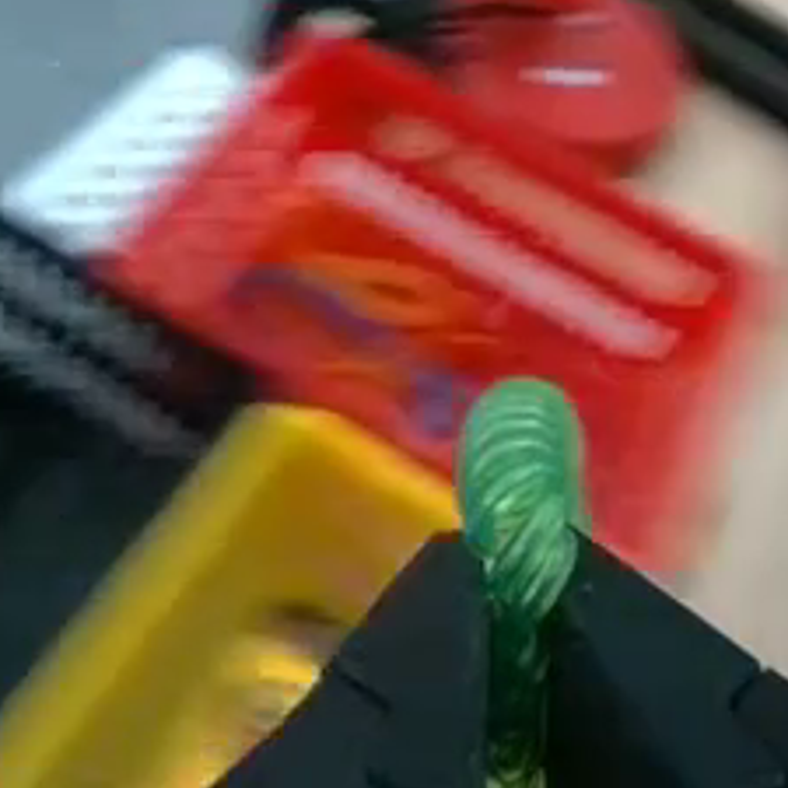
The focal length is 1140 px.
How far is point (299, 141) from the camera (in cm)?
34.3
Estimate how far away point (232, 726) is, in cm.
24.7
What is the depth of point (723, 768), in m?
0.062
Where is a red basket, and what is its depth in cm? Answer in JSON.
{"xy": [383, 243], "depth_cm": 35.7}
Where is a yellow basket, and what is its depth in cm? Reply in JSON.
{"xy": [306, 513], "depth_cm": 27.4}
